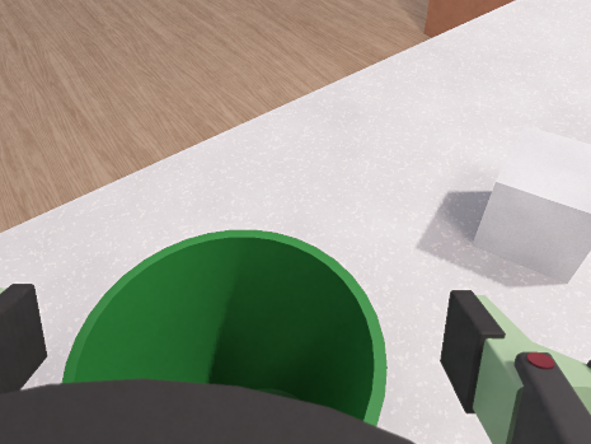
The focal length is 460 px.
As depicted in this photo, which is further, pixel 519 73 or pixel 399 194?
pixel 519 73

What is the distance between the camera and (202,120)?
1.63 meters

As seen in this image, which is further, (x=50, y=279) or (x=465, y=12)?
(x=465, y=12)

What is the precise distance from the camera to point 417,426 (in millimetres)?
186

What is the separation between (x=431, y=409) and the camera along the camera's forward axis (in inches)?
7.48

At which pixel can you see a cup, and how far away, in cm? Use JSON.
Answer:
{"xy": [240, 323], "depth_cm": 16.5}

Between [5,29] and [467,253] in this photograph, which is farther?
[5,29]

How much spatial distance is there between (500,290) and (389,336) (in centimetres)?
6.1

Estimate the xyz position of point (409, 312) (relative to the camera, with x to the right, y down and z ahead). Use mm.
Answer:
(55, 43, 219)

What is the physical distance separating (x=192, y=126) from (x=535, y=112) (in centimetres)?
142.6

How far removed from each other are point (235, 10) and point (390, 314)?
7.497 ft

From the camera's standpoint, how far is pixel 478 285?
0.23 meters

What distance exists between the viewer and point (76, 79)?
1.87m

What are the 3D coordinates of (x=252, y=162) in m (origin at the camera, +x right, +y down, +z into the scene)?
(-0.028, -0.039, 0.297)

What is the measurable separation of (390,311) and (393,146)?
12.2cm

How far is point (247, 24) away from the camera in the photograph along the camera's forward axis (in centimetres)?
210.5

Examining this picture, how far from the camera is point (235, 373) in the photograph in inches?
7.23

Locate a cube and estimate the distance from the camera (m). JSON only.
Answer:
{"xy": [549, 204], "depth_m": 0.200}

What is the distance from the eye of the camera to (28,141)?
1.61m
